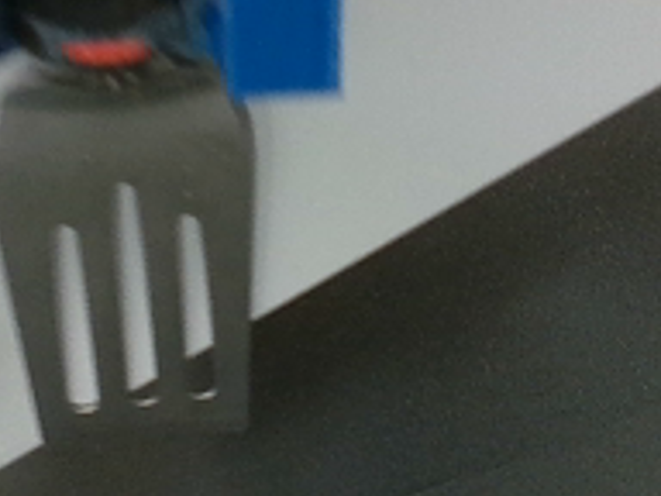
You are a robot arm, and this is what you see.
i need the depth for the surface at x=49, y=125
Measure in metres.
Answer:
Somewhere near 0.157 m.
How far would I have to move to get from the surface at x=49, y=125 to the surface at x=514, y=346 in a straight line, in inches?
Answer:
The distance is about 9.1 in.
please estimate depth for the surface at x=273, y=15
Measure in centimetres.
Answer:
It's roughly 10.5 cm from the lens.
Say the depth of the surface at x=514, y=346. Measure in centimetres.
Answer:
35.9 cm, roughly.
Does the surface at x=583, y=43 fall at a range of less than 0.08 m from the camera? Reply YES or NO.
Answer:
NO.
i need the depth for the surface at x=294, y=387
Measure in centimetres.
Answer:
About 38.8 cm.
